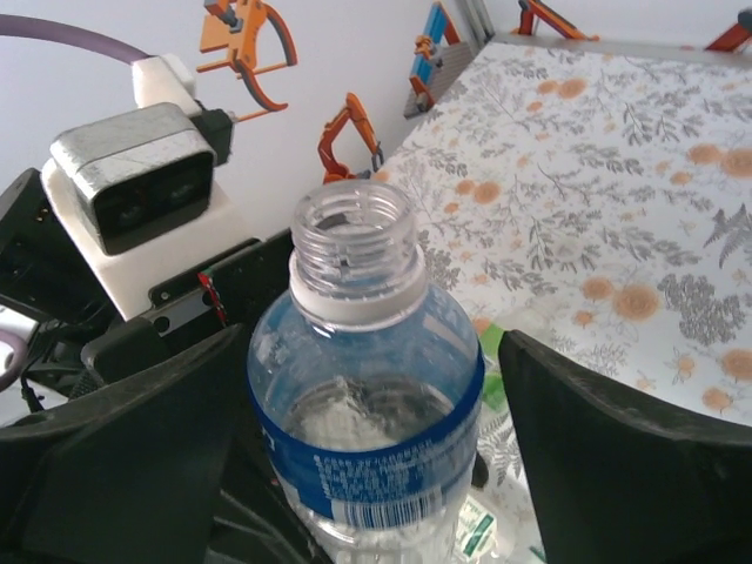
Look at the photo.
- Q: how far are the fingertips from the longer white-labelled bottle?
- 1.4 centimetres, roughly.
